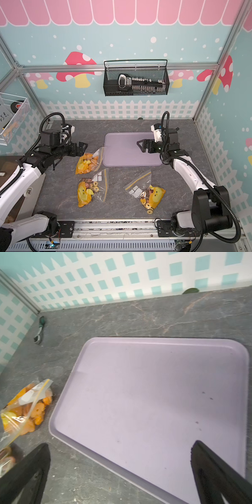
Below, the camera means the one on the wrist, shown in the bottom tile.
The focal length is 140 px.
What distance is the lilac tray at (160, 393) from the camera at in mm? 290
If I'm looking through this camera, how far away is the spot at pixel (195, 307) in mm? 347
Estimate the distance between the camera and the spot at pixel (239, 477). (Unit: mm) 69
